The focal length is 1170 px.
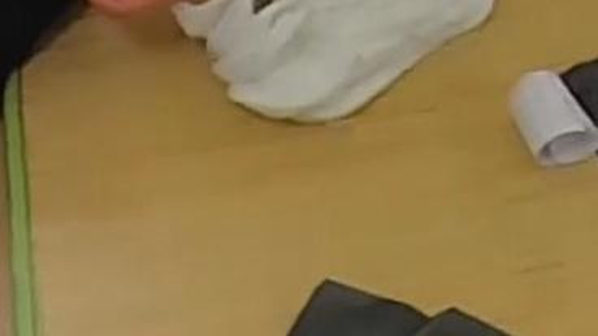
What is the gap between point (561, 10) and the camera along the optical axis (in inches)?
36.82

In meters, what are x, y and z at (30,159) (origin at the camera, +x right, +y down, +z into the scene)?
(-0.197, -0.006, 0.865)

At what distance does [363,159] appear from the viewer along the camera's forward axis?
84.9 centimetres

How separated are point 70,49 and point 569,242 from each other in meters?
0.415

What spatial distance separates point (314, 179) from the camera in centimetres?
83.7

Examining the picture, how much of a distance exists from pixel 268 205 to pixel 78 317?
151mm

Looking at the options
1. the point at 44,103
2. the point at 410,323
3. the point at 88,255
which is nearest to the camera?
the point at 410,323

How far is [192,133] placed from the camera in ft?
2.831

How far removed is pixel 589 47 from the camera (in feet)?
2.966

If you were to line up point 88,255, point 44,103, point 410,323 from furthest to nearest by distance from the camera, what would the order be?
1. point 44,103
2. point 88,255
3. point 410,323

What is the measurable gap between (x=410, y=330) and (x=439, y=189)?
14.4cm

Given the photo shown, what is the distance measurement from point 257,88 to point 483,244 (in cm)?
20.1

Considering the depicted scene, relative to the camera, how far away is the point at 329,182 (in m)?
0.836

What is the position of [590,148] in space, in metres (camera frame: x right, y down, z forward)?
(0.207, -0.014, 0.826)

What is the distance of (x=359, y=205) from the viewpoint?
0.822 m

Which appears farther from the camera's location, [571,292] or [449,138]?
[449,138]

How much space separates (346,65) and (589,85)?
0.585 feet

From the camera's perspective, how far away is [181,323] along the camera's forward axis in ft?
2.521

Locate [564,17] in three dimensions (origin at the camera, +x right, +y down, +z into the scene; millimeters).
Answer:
(214, -121, 930)

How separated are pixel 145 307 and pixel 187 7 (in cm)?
23.5

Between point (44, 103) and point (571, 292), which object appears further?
point (44, 103)

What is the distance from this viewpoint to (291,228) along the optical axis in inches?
31.98
